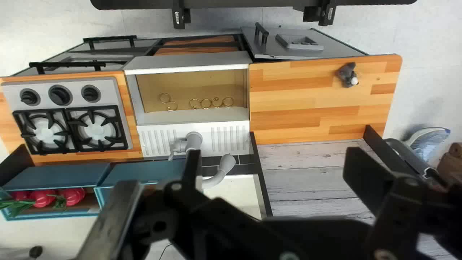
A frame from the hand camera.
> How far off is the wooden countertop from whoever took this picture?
Approximately 76.8cm.
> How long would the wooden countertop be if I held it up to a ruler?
42.6cm or so.
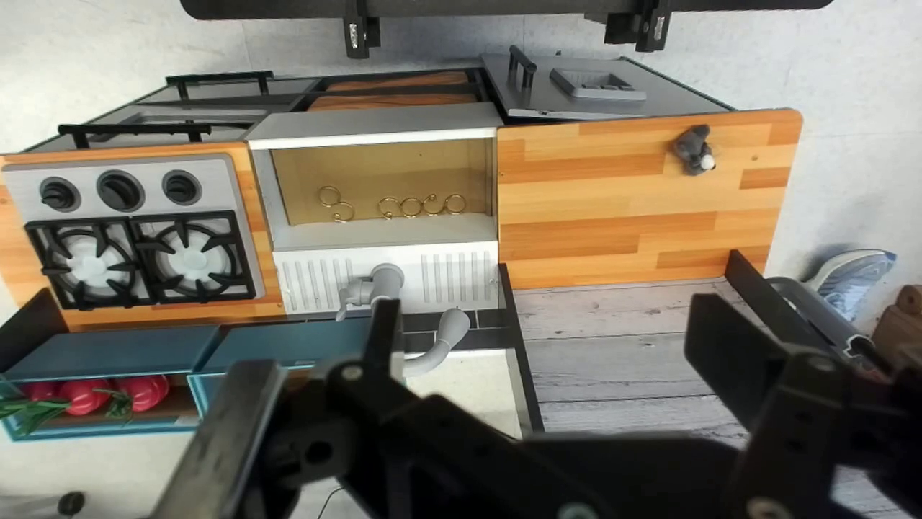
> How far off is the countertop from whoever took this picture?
Approximately 77.2cm.
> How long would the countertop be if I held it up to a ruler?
42.7cm or so.
